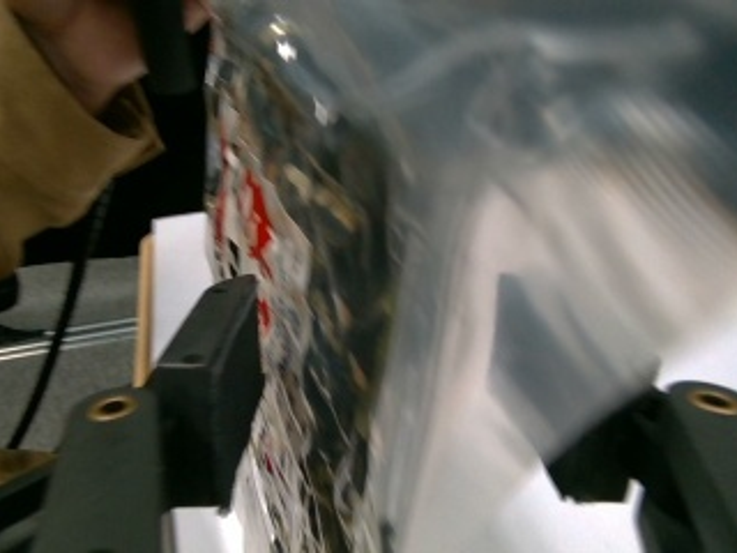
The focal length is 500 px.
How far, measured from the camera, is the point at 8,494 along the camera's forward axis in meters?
0.061

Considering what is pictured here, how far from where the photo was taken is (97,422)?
62mm

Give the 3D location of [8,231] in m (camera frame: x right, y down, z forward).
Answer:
(-0.224, -0.028, 0.294)

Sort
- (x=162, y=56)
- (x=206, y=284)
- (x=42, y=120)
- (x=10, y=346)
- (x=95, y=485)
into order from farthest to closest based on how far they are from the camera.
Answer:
(x=10, y=346), (x=206, y=284), (x=42, y=120), (x=162, y=56), (x=95, y=485)

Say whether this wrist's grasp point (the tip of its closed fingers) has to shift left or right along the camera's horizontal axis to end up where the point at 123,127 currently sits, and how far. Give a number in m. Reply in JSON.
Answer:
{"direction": "left", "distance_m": 0.154}

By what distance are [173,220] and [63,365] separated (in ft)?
3.176

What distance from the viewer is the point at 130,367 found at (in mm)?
1226

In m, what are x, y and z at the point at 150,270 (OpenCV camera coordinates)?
(-0.197, -0.005, 0.440)

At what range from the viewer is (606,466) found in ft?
0.264

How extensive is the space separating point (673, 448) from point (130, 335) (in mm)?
1429

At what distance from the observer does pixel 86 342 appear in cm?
128.4

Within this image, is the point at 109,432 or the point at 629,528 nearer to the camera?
the point at 109,432

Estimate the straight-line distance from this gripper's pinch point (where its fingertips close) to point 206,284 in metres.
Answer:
0.339

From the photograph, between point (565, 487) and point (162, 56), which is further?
point (162, 56)

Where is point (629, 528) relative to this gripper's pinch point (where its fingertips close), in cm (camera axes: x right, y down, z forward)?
(13.4, 12.3, 15.5)

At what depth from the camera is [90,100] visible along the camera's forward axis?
0.264 meters

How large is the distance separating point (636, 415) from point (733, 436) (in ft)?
0.044

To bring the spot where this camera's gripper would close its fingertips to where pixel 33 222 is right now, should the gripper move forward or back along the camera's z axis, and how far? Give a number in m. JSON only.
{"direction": "forward", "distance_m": 0.183}

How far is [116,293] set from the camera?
1.448 meters

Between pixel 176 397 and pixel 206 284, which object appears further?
pixel 206 284

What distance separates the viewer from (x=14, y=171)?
0.877ft

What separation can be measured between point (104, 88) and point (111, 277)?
140.9 cm

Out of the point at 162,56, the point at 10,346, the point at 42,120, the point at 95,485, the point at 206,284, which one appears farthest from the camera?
the point at 10,346

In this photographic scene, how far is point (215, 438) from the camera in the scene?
7.0 centimetres

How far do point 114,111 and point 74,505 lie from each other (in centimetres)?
29.4

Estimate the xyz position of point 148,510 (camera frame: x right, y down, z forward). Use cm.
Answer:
(-2.2, 2.4, 4.9)
